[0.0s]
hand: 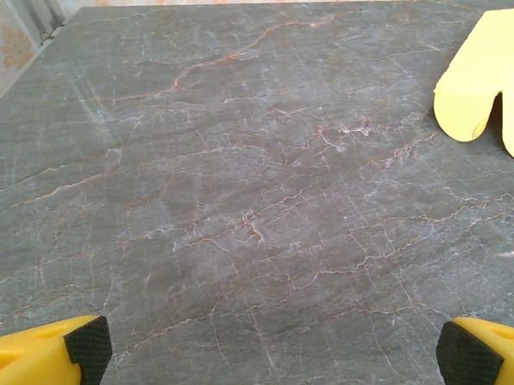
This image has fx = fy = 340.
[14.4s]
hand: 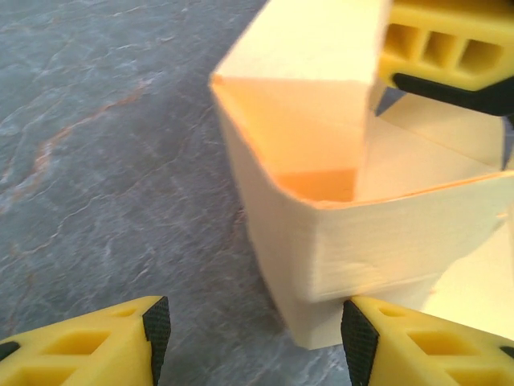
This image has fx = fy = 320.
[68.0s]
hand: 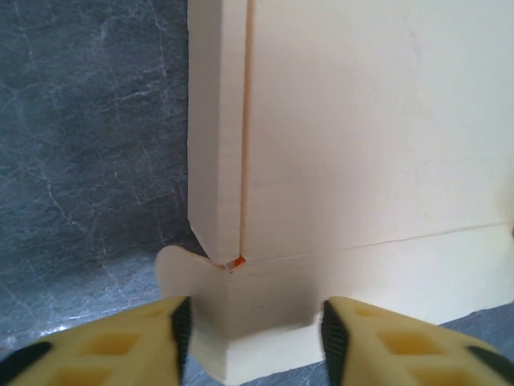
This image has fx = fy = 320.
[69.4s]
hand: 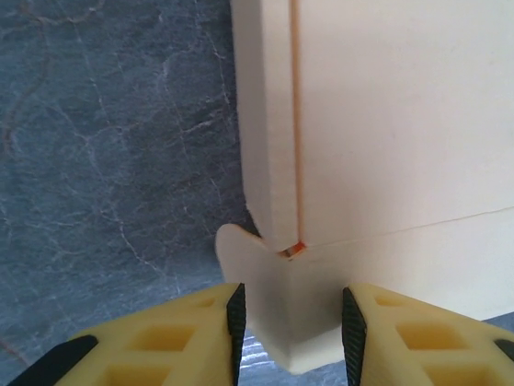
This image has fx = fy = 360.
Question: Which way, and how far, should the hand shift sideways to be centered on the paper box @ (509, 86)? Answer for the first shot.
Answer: 14.9 centimetres right

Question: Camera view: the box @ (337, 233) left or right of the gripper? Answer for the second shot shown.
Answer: right

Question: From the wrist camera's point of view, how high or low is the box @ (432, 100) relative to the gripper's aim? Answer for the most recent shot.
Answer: 4.8 centimetres up

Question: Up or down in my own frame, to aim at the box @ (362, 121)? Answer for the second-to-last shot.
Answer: up

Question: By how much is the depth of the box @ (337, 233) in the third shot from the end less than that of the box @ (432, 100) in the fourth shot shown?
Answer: 2.0 centimetres

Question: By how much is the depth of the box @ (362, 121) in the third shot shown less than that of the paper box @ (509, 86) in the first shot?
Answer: 12.7 centimetres

